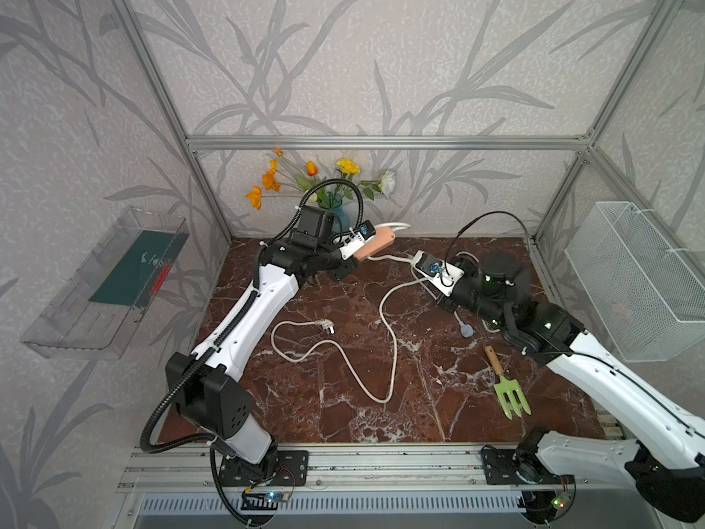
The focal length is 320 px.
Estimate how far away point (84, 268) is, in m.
0.644
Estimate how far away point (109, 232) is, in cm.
70.3
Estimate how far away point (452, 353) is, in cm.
94.0
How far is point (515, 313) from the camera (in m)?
0.477
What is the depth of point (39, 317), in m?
0.556
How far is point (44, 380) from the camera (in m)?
0.573
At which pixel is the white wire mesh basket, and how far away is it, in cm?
(655, 314), 62.6 cm
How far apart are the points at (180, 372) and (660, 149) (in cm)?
106.9
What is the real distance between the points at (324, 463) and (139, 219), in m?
0.735
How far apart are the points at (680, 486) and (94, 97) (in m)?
1.160
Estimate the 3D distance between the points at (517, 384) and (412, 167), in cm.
71.2
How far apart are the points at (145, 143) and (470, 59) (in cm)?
85.0
